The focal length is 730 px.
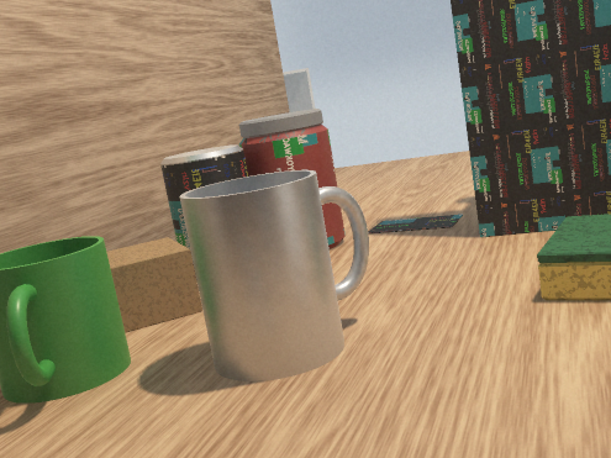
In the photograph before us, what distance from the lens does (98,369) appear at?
427mm

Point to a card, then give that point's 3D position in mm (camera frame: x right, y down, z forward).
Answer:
(416, 224), at (110, -5, 722)

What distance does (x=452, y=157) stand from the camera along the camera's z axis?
119.6 cm

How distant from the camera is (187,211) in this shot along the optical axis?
1.292 feet

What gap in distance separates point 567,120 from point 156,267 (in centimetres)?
34.1

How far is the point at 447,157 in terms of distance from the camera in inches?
47.52

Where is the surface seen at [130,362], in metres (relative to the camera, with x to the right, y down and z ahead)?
(-0.110, 0.084, 0.457)

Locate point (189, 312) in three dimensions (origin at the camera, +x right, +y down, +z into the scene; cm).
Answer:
(-8.6, 6.2, 54.1)

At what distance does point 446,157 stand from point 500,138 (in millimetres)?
615

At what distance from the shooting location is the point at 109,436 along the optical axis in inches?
14.02

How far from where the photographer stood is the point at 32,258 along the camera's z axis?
1.553 ft

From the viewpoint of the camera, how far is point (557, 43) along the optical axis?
57.2 centimetres

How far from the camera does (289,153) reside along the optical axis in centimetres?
64.7

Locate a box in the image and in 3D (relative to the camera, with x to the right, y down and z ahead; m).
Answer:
(154, 283), at (-0.109, 0.039, 0.529)

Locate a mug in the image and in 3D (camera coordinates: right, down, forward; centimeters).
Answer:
(56,319), at (-14.1, 5.1, 41.1)
